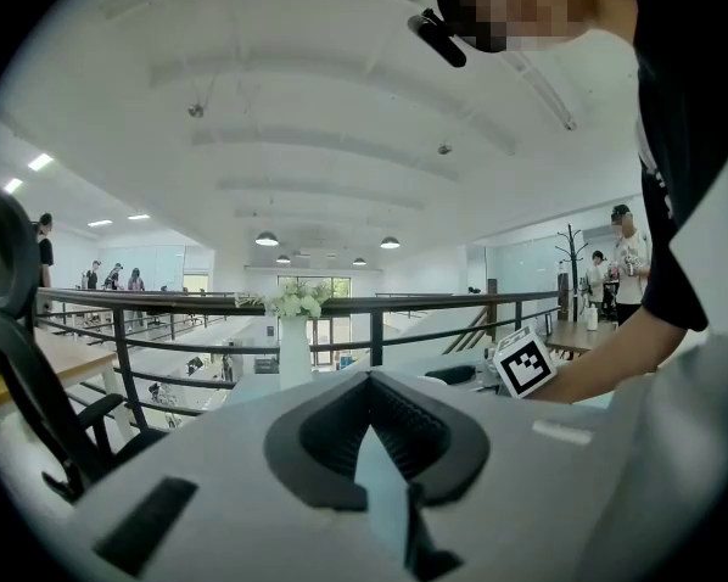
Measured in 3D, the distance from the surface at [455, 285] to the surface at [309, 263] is 4.57 meters.
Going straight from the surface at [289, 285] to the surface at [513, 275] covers 5.63 meters.
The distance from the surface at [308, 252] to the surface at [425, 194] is 4.07 meters.
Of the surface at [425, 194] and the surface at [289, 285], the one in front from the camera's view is the surface at [289, 285].
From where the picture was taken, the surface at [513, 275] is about 4.16 meters away.
